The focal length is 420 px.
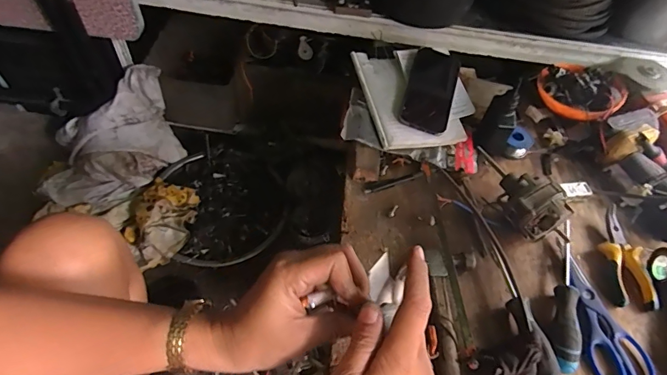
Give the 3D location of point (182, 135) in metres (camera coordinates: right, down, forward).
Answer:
(-0.413, -0.144, 1.142)

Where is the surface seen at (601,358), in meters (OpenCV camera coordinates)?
(0.335, 0.215, 0.521)

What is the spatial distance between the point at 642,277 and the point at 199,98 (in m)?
0.892

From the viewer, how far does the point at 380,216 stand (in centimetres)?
63.6

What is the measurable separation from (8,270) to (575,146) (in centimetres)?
81.1

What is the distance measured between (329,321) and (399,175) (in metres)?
0.410

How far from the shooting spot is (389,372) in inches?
10.13

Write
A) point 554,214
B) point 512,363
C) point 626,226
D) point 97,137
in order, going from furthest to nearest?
point 97,137 > point 626,226 > point 554,214 > point 512,363

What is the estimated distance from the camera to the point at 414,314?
10.54 inches

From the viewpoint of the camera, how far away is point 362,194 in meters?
0.653

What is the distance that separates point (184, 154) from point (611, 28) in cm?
93.1

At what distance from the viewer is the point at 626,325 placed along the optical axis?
0.554 meters

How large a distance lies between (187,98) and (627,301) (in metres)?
0.903

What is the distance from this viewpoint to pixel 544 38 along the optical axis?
80.1cm

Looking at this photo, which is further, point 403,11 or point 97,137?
point 97,137

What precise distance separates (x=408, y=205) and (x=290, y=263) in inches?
14.95

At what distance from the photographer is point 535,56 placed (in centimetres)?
80.9

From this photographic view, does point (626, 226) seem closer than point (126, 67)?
Yes

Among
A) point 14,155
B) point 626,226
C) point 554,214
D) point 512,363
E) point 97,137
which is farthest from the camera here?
point 14,155

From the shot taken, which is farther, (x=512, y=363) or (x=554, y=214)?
(x=554, y=214)

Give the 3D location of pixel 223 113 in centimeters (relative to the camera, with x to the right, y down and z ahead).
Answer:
(-26.4, -17.8, 99.8)

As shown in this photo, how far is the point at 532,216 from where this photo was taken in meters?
0.582

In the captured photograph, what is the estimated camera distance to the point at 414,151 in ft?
2.248
